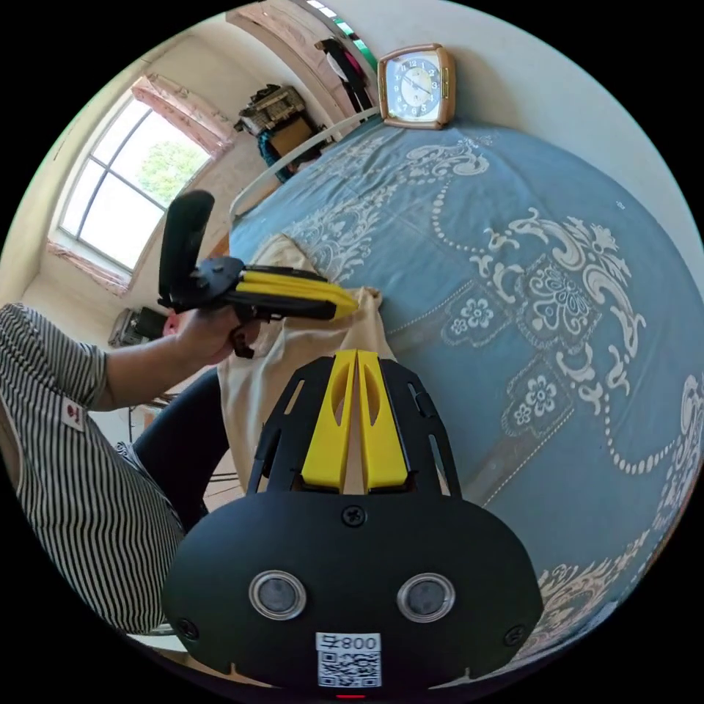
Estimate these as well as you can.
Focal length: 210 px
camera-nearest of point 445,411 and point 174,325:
point 445,411
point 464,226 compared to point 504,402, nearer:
point 504,402
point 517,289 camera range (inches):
7
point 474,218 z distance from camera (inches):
9
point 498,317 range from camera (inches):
7
